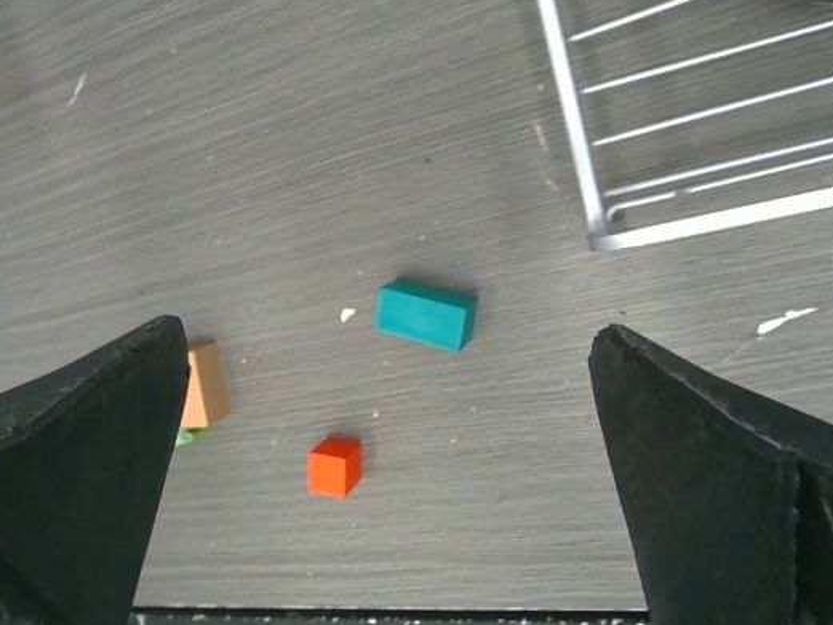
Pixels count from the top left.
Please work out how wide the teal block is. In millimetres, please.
29 millimeters
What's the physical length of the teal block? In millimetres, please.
52 millimeters
